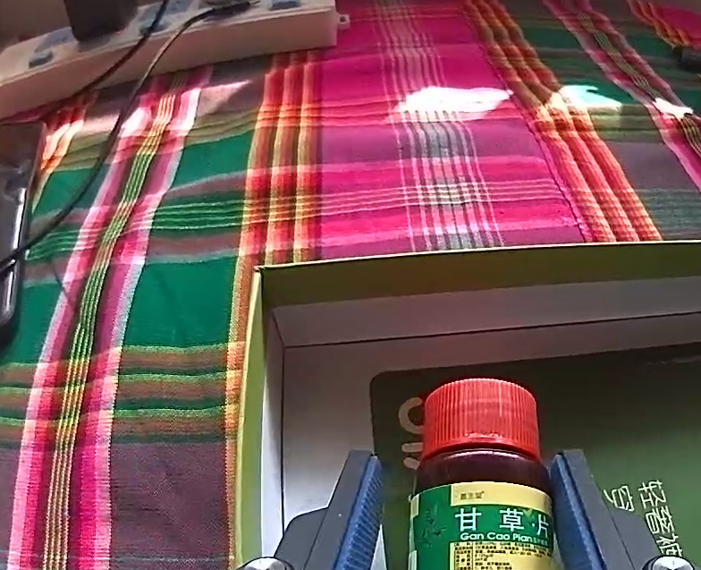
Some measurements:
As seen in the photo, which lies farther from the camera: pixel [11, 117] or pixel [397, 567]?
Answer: Pixel [11, 117].
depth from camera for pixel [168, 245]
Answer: Approximately 20 centimeters.
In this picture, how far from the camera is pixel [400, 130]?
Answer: Close to 24 centimeters.
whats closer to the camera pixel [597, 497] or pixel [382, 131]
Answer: The closer one is pixel [597, 497].
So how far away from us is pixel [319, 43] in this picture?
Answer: Looks like 31 centimeters.
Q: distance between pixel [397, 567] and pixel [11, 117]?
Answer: approx 35 centimeters
